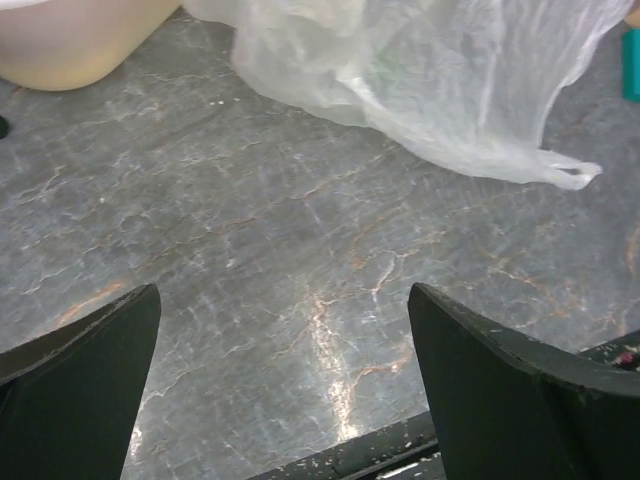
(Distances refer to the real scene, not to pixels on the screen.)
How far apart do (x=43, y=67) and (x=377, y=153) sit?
25.8cm

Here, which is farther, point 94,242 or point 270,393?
point 270,393

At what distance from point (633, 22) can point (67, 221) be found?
0.598 metres

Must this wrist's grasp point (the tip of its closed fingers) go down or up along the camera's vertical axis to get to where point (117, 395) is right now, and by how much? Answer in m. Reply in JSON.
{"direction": "down", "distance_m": 0.021}

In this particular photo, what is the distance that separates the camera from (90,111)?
31.7cm

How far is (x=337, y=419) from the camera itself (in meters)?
0.345

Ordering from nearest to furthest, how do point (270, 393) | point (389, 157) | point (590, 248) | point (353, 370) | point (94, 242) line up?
1. point (94, 242)
2. point (270, 393)
3. point (353, 370)
4. point (389, 157)
5. point (590, 248)

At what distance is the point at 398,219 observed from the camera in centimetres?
38.4

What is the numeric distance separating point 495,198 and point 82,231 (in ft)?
1.172

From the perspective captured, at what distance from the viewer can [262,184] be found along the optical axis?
0.351m

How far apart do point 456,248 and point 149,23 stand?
312 millimetres

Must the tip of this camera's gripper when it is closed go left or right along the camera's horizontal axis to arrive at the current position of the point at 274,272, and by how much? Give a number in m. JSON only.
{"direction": "left", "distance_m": 0.024}

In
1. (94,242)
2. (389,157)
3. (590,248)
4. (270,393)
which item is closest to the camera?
(94,242)

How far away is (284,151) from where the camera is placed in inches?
14.17

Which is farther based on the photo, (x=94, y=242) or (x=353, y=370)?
(x=353, y=370)

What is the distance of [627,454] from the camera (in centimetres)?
5.8

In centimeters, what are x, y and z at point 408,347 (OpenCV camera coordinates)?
(7.4, 9.1, 37.1)

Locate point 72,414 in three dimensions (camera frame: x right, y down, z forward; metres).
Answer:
(-0.051, 0.036, 0.085)

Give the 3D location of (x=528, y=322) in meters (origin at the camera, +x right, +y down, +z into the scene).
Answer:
(0.191, 0.076, 0.410)

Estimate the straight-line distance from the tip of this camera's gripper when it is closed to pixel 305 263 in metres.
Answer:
0.205

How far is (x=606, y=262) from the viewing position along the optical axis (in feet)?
1.464

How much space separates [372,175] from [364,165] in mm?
11

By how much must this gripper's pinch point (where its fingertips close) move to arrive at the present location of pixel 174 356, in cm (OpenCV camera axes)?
(-9.5, 6.8, 16.5)

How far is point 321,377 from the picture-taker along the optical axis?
1.133ft

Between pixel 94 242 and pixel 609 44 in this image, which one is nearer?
pixel 94 242

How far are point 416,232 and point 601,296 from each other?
0.206 meters

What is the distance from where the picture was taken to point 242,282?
336 mm
